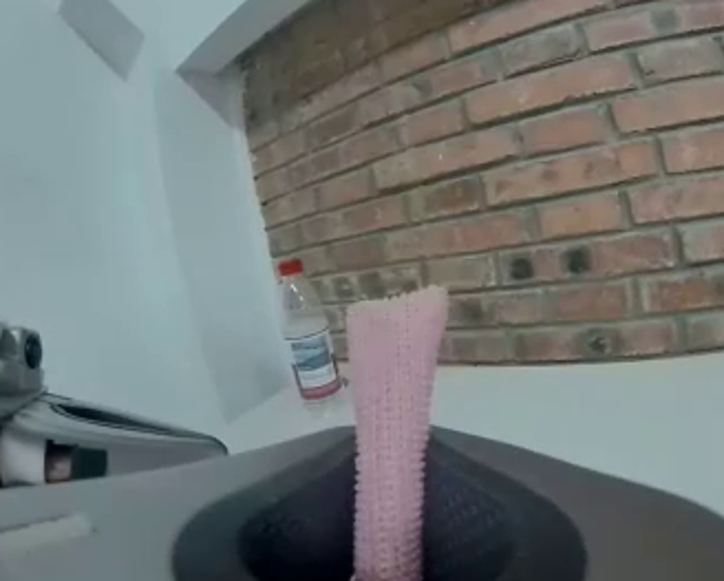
how far between the surface at column 246, row 1 and the surface at column 594, row 409
A. 77.2 centimetres
B. 38.6 centimetres
A
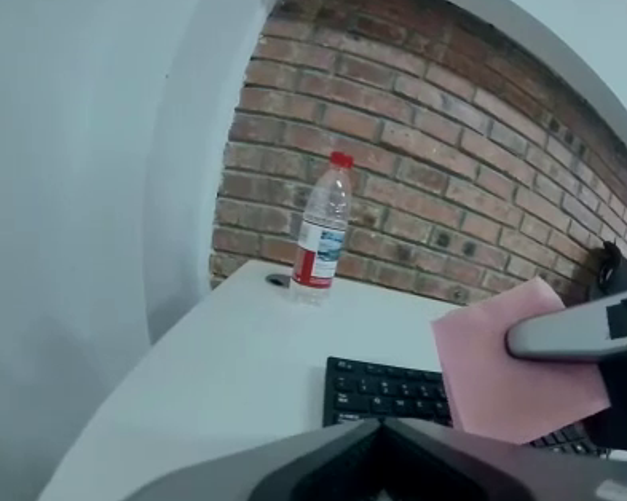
how far between the surface at column 308, row 345 and the surface at column 295, row 150
A. 39.6 centimetres
B. 20.8 centimetres
C. 75.2 centimetres
D. 142.7 centimetres
A
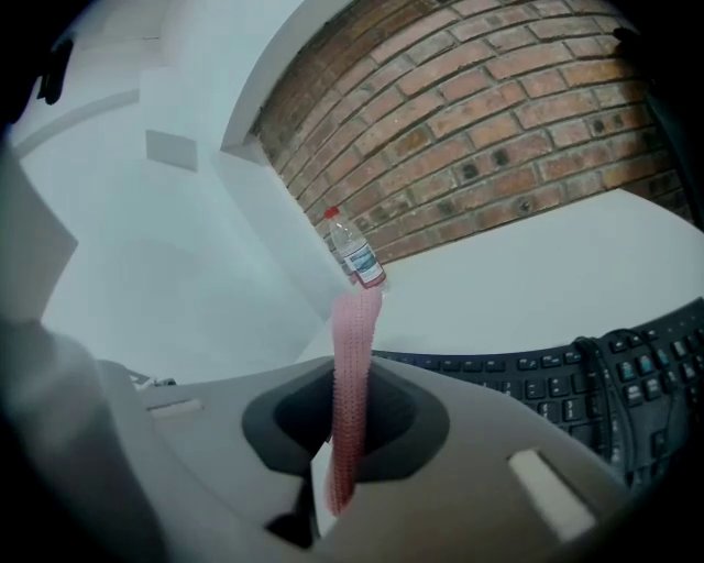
how far between the surface at column 386, row 246 and the surface at column 398, row 129
A. 32.2 centimetres
B. 20.4 centimetres
C. 80.6 centimetres
D. 51.0 centimetres
A
